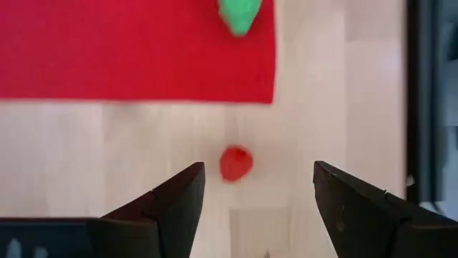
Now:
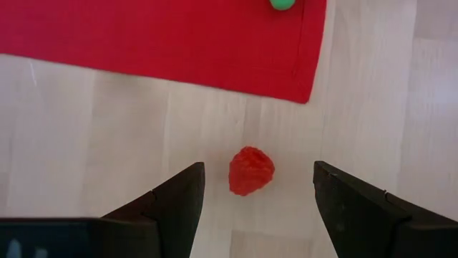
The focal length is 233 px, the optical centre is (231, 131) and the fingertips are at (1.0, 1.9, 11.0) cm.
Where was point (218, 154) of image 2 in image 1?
[208, 151]
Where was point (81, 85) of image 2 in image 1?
[90, 116]
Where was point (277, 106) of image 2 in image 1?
[248, 109]
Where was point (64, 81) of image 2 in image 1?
[73, 115]
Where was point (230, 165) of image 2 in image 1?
[220, 162]
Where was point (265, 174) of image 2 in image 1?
[247, 163]
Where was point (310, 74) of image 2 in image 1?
[270, 81]
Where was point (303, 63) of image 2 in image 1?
[264, 74]
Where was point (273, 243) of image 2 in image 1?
[260, 213]
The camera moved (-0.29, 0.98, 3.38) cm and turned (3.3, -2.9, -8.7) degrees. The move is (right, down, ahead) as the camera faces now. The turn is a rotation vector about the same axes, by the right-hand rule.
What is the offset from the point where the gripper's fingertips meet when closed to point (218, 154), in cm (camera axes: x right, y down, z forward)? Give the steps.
Match in image 1: (208, 151)
Lens distortion: small
Without the rotation = (208, 151) rotated by (-3.3, 2.9, 8.7) degrees = (216, 162)
Parallax in y = 162 − 154 = 8 px, too small to triangulate
Estimated depth ≈ 12.1 cm
Right of the camera = (x − centre x) × depth ÷ focal length = (218 − 231) × 12.1 ÷ 233 = -0.7 cm
Down from the camera = (y − centre y) × depth ÷ focal length = (154 − 131) × 12.1 ÷ 233 = 1.2 cm
Offset = (right, down, depth) − fingertips = (-0.7, 1.2, 12.1) − (1.0, 1.9, 11.0) = (-1.7, -0.7, 1.1) cm
Between the fingers? maybe
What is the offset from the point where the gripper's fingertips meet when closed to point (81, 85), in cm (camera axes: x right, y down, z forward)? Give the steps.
Match in image 1: (90, 116)
Lens distortion: small
Without the rotation = (90, 116) rotated by (-3.3, 2.9, 8.7) degrees = (109, 110)
Parallax in x = 109 − 81 = 28 px
Pixels from centre = 109 − 231 = -122 px
Depth = (focal length × move right − pixels from centre × move ahead) ÷ parallax = (233 × (-0.29) − (-122) × 3.38) ÷ 28 = (-67.57 − (-412.36)) ÷ 28 = 344.79 ÷ 28 = 12.3 cm
Right of the camera = (x − centre x) × depth ÷ focal length = (81 − 231) × 12.3 ÷ 233 = -7.9 cm
Down from the camera = (y − centre y) × depth ÷ focal length = (85 − 131) × 12.3 ÷ 233 = -2.4 cm
Offset = (right, down, depth) − fingertips = (-7.9, -2.4, 12.3) − (1.0, 1.9, 11.0) = (-8.9, -4.3, 1.3) cm
Between the fingers? no
